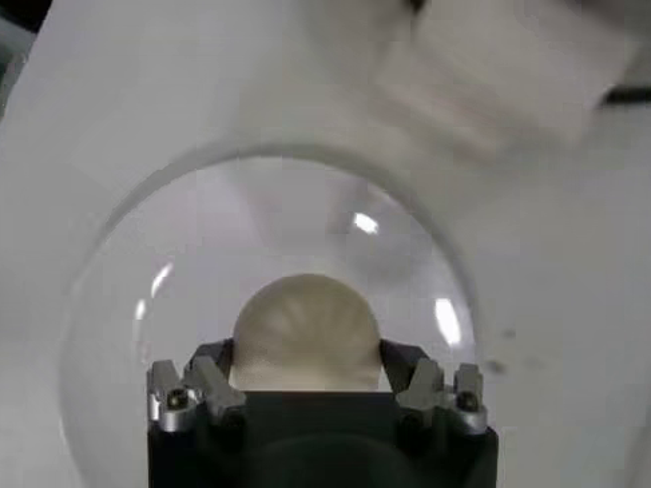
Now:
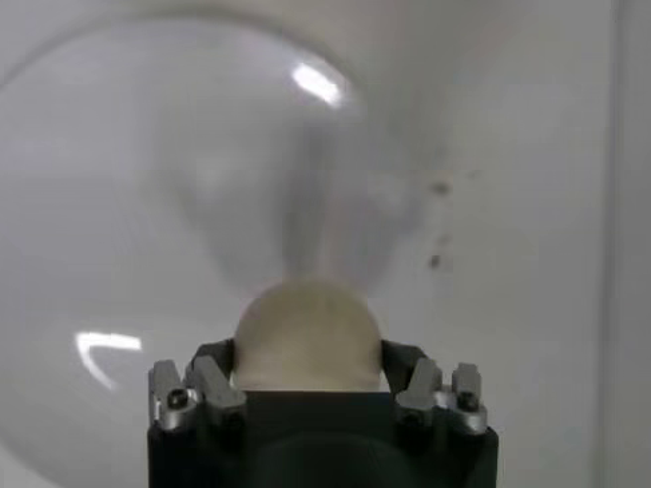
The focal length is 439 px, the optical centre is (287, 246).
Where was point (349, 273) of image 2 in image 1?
hidden
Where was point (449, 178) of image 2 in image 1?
[507, 360]
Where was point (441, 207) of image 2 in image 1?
[491, 383]
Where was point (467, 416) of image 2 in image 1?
on the gripper
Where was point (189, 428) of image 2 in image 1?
on the gripper
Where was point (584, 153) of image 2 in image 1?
[635, 379]
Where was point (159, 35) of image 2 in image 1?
[314, 175]
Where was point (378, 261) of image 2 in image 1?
hidden
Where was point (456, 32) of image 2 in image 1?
[557, 240]
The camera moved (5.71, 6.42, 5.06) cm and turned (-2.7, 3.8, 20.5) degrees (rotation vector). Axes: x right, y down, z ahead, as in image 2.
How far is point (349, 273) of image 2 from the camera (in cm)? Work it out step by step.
Match in image 1: hidden, so can't triangulate
Depth by eye ≈ 32.0 cm
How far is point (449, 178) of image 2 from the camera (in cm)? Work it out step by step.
Match in image 1: (507, 360)
Lens distortion: small
With the camera's turn undone = (507, 360) rotated by (2.7, -3.8, -20.5) degrees = (492, 260)
Disparity in y = 260 − 178 = 82 px
Pixels from centre = 260 − 246 = 14 px
Depth = (focal length × move down − pixels from centre × move ahead) ÷ disparity = (439 × 6.42 − 14 × 5.06) ÷ 82 = (2818.38 − 70.84) ÷ 82 = 2747.54 ÷ 82 = 33.5 cm
